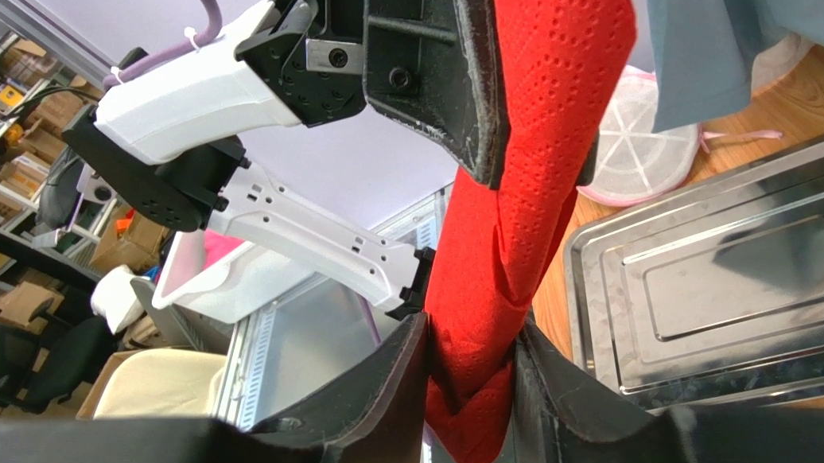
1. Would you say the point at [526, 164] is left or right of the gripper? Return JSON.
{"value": "right"}
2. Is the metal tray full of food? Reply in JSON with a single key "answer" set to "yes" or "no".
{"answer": "no"}
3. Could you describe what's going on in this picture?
A dark gripper in the foreground is holding a piece of red, dimpled fabric, and the jaws of a second, white and black robot arm are right up against it too. To the right, a shiny metal tray sits on a wood-look surface near a round, translucent item with pink edging. The tilted background shows a cluttered room with cardboard boxes, shelves and a dark chair.
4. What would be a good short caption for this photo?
Two robot grippers at a red cloth
